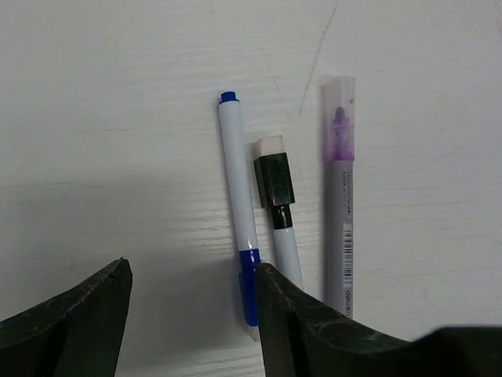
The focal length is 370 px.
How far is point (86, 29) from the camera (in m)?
0.16
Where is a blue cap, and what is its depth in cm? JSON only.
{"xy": [228, 96], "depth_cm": 16.5}
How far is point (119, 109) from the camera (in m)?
0.17
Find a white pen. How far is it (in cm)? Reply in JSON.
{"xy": [341, 86], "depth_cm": 17.0}
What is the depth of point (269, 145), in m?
0.16
